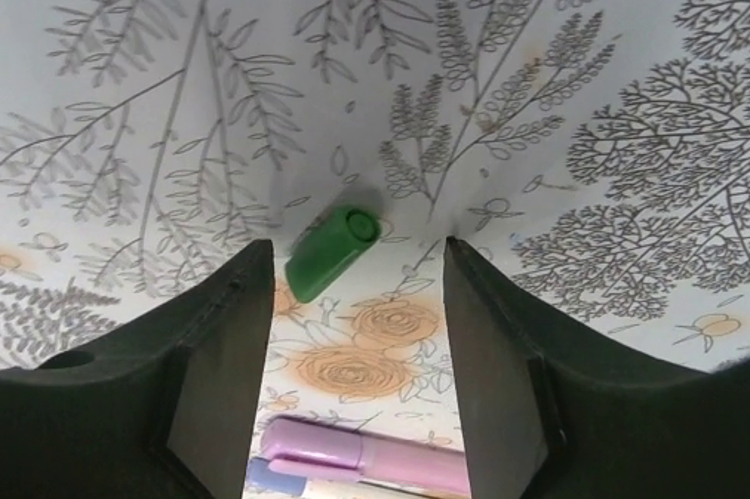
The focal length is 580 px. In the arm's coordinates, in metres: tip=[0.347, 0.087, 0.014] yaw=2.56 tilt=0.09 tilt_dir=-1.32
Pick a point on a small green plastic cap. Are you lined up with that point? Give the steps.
Small green plastic cap: pixel (350, 231)
Going straight down, the gripper lands at: (359, 254)
Error right in the picture ≈ -0.002 m
Error up in the picture ≈ 0.012 m
Picture right, in the arm's axes = (cos(yaw), sin(yaw)) = (cos(2.56), sin(2.56)) = (-0.836, 0.549)
Picture up, in the arm's axes = (-sin(yaw), cos(yaw)) = (-0.549, -0.836)
Move = error right × picture right + error up × picture up = -0.002 × (-0.836, 0.549) + 0.012 × (-0.549, -0.836) = (-0.005, -0.011) m
New position = tip + move = (0.347, 0.087) + (-0.005, -0.011) = (0.342, 0.076) m
Distance to move = √((-0.005)² + (-0.011)²) = 0.012 m
Lined up (within 0.02 m)? 0.012 < 0.02, so yes
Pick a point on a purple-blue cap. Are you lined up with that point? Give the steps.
Purple-blue cap: pixel (297, 487)
Going straight down, the gripper lands at: (359, 254)
Error right in the picture ≈ -0.033 m
Error up in the picture ≈ -0.200 m
Picture right, in the arm's axes = (cos(yaw), sin(yaw)) = (cos(2.56), sin(2.56)) = (-0.836, 0.549)
Picture up, in the arm's axes = (-sin(yaw), cos(yaw)) = (-0.549, -0.836)
Move = error right × picture right + error up × picture up = -0.033 × (-0.836, 0.549) + (-0.200) × (-0.549, -0.836) = (0.137, 0.149) m
New position = tip + move = (0.347, 0.087) + (0.137, 0.149) = (0.484, 0.236) m
Distance to move = √(0.137² + 0.149²) = 0.202 m
Lined up (within 0.02 m)? 0.202 ≥ 0.02, so no
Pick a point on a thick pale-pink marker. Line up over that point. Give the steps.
Thick pale-pink marker: pixel (300, 447)
Going straight down, the gripper lands at: (359, 254)
Error right in the picture ≈ -0.025 m
Error up in the picture ≈ -0.129 m
Picture right, in the arm's axes = (cos(yaw), sin(yaw)) = (cos(2.56), sin(2.56)) = (-0.836, 0.549)
Picture up, in the arm's axes = (-sin(yaw), cos(yaw)) = (-0.549, -0.836)
Move = error right × picture right + error up × picture up = -0.025 × (-0.836, 0.549) + (-0.129) × (-0.549, -0.836) = (0.092, 0.094) m
New position = tip + move = (0.347, 0.087) + (0.092, 0.094) = (0.439, 0.181) m
Distance to move = √(0.092² + 0.094²) = 0.132 m
Lined up before the move (within 0.02 m)? 0.132 ≥ 0.02, so no
